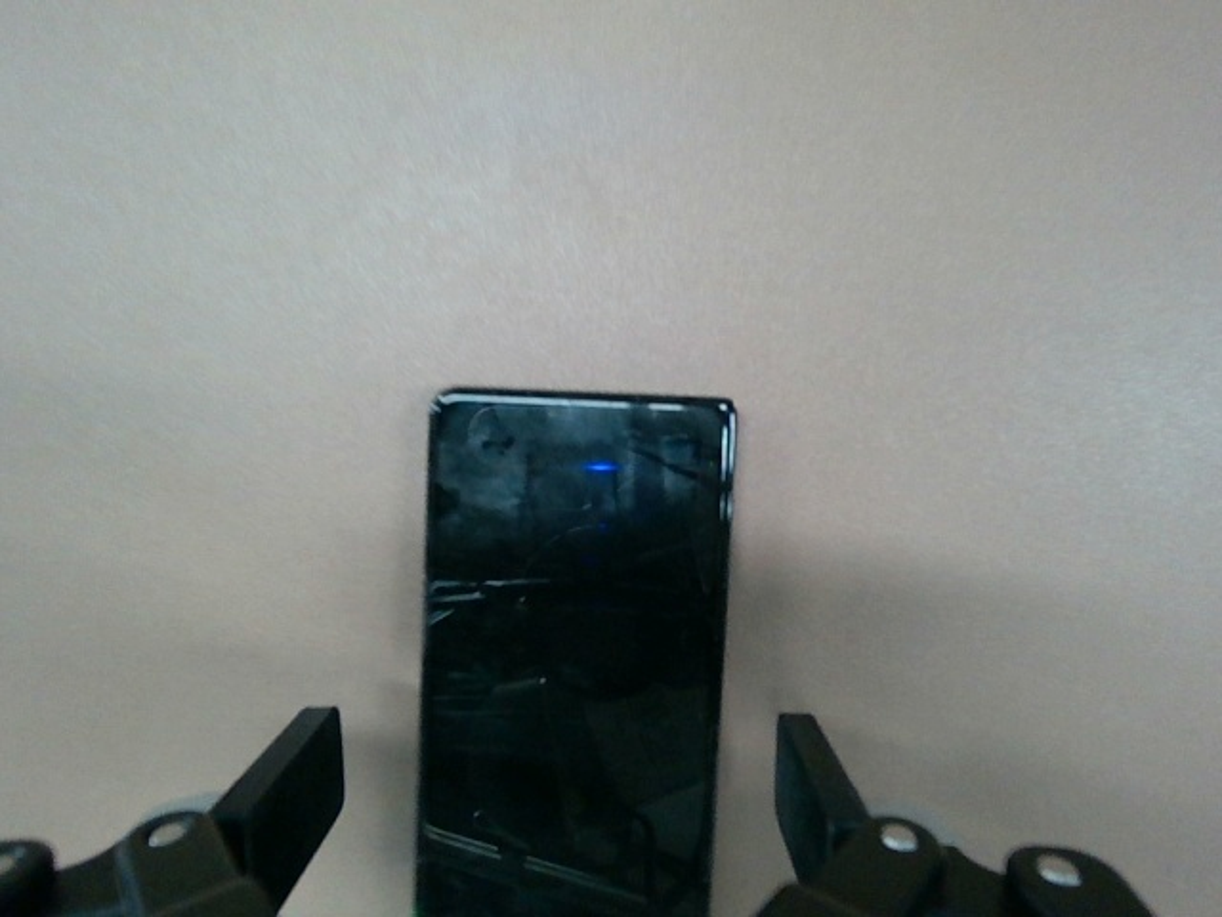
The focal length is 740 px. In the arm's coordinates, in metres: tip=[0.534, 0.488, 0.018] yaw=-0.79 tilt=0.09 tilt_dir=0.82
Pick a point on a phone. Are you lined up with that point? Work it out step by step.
Phone: at (579, 549)
Where the gripper would land: (570, 710)
Gap right in the image ~ 0.003 m
Gap up in the image ~ 0.039 m
Image right, in the arm's axes = (cos(yaw), sin(yaw)) = (cos(-0.79), sin(-0.79)) = (0.704, -0.710)
Image up, in the arm's axes = (-sin(yaw), cos(yaw)) = (0.710, 0.704)
Move = gap right * image right + gap up * image up = 0.003 * (0.704, -0.710) + 0.039 * (0.710, 0.704) = (0.030, 0.025) m
Target = tip + move = (0.534, 0.488) + (0.030, 0.025) = (0.564, 0.513) m
Distance to move = sqrt(0.030**2 + 0.025**2) = 0.039 m
Lined up (within 0.02 m)? 0.039 >= 0.02, so no
